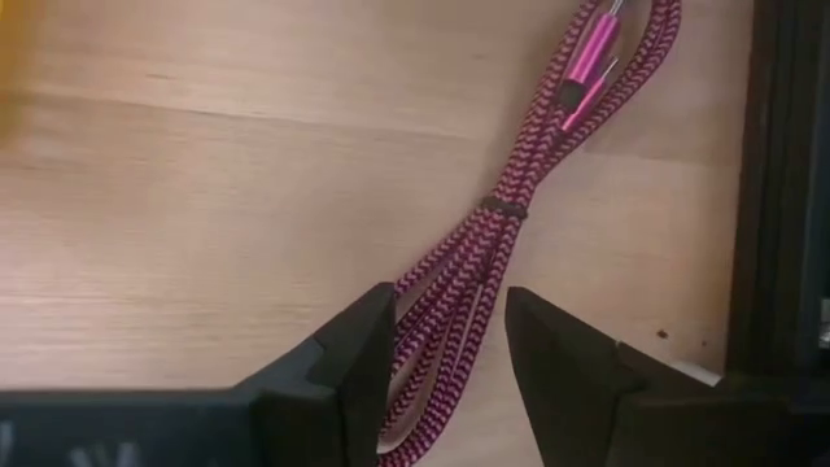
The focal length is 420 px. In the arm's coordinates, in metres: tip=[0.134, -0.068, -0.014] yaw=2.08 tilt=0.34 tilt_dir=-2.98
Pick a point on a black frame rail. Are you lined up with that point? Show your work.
Black frame rail: pixel (785, 195)
Spot straight below the gripper: (454, 302)
Gap right in the picture: about 0.086 m
Gap up in the picture: about 0.029 m
Picture right, in the arm's axes = (cos(yaw), sin(yaw)) = (cos(2.08), sin(2.08)) = (-0.487, 0.873)
Picture up, in the arm's axes = (-sin(yaw), cos(yaw)) = (-0.873, -0.487)
Move = gap right * picture right + gap up * picture up = 0.086 * (-0.487, 0.873) + 0.029 * (-0.873, -0.487) = (-0.067, 0.061) m
New position = tip + move = (0.134, -0.068) + (-0.067, 0.061) = (0.067, -0.007) m
Distance to move = sqrt((-0.067)^2 + 0.061^2) = 0.091 m
Lined up (within 0.02 m)? 0.091 >= 0.02, so no
